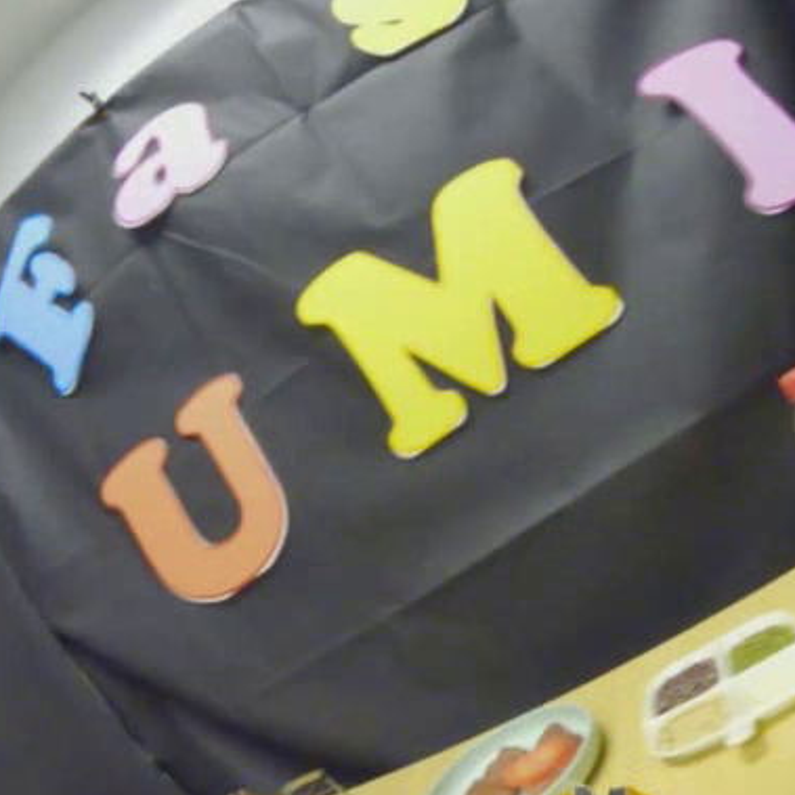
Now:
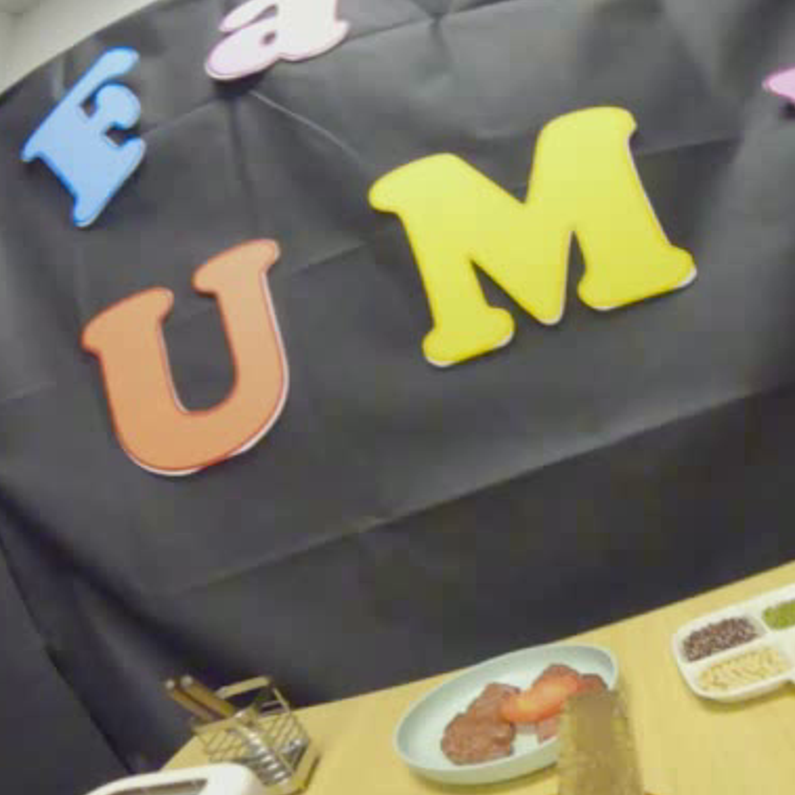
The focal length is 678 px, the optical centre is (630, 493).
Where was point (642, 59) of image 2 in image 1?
[512, 97]
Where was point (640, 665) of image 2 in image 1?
[619, 720]
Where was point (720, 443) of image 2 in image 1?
[692, 470]
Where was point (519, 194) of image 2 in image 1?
[431, 274]
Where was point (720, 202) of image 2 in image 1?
[629, 225]
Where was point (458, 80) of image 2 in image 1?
[342, 172]
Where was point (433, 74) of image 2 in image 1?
[318, 172]
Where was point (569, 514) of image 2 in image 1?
[567, 566]
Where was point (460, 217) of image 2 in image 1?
[384, 312]
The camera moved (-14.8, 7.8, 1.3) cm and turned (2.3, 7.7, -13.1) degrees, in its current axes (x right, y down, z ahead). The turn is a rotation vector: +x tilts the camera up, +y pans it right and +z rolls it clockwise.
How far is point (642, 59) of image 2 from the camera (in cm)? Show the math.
In image 1: (512, 97)
Lens distortion: too large to triangulate
Estimated depth ≈ 77.0 cm
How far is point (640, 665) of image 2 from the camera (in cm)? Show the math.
In image 1: (619, 720)
Lens distortion: too large to triangulate
Estimated depth ≈ 61.0 cm
